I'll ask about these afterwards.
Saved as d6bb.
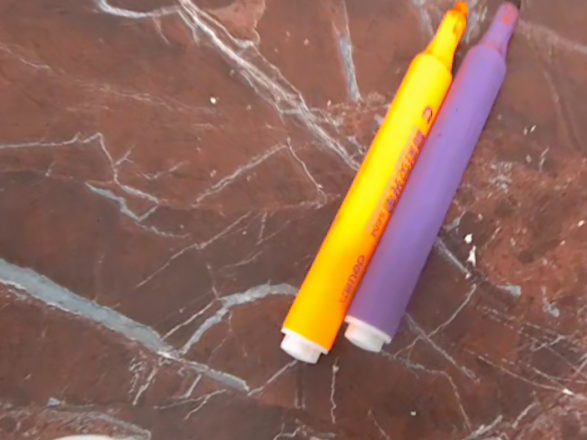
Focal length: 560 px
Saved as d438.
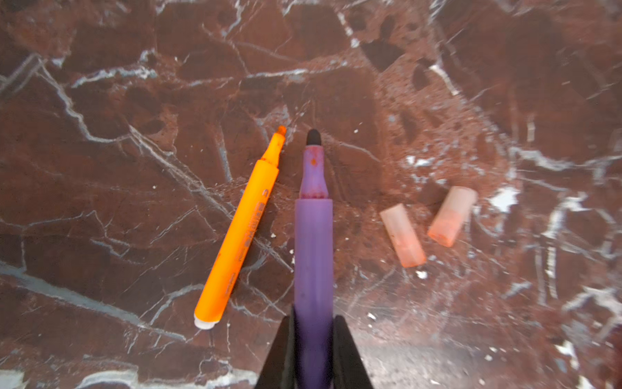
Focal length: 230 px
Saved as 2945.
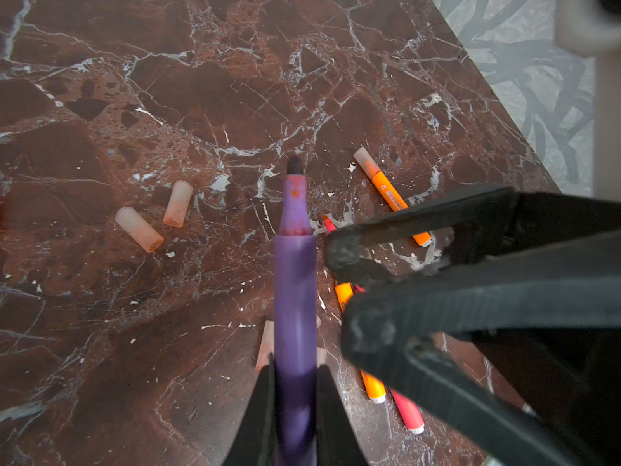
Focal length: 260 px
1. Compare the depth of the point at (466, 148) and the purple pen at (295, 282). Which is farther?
Farther: the point at (466, 148)
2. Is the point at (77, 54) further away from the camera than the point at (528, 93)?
No
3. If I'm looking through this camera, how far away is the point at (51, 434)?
I'd estimate 15.6 centimeters.
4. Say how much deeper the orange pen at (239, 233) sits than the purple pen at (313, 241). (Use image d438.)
Estimated 5.5 centimeters.
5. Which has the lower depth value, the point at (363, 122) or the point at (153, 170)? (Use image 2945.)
That's the point at (153, 170).
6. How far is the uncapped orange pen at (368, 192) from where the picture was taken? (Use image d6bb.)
About 17.3 centimeters.
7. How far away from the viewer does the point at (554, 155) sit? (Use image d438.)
That's 16.8 centimeters.
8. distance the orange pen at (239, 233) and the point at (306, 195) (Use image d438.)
My estimate is 6.9 centimeters.
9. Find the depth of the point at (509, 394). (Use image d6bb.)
It's about 16.0 centimeters away.
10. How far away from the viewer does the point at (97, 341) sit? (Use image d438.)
14.5 centimeters, roughly.
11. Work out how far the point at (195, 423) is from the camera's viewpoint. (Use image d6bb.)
Estimated at 17.9 centimeters.
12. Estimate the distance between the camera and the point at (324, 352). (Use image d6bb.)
Depth: 16.9 centimeters.
